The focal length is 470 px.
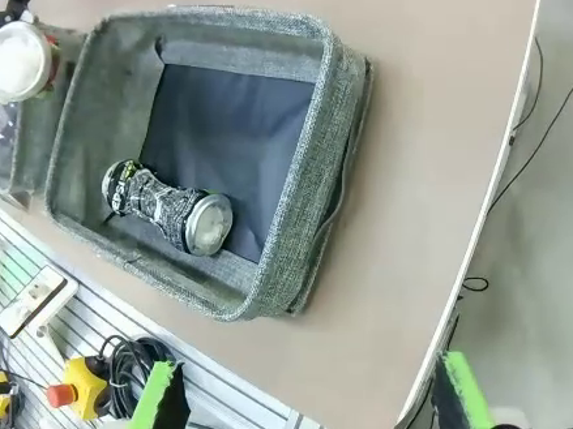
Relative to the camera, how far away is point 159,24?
0.420 m

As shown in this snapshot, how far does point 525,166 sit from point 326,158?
0.948 m

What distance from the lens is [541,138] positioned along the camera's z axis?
41.57 inches

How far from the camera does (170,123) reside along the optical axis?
0.474 metres

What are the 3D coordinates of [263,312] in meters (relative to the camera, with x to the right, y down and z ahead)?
(-0.017, 0.069, 0.328)

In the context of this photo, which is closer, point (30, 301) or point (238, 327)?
point (238, 327)

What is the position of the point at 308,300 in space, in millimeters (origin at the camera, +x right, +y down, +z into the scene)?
(18, 71, 382)

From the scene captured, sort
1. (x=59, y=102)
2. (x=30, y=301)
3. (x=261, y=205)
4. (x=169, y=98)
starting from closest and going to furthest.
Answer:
(x=261, y=205) < (x=169, y=98) < (x=59, y=102) < (x=30, y=301)

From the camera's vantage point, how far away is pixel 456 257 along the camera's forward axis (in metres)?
0.323

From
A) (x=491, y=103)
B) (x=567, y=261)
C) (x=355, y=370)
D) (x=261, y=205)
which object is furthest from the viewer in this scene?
(x=567, y=261)

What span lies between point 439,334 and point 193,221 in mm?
216

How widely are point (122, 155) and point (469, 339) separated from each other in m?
0.967

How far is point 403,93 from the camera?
13.90 inches

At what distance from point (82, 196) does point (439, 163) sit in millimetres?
363

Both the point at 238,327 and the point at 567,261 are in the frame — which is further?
the point at 567,261

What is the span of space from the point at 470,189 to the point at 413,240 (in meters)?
0.057

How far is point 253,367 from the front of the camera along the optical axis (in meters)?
0.404

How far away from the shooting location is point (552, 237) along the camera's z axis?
3.358ft

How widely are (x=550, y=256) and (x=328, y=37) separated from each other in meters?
0.976

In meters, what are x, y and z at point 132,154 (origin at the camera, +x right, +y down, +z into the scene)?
(-0.170, -0.067, 0.498)

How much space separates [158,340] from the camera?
0.646 meters

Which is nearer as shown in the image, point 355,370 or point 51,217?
point 355,370

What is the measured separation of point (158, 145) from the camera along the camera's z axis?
0.482m
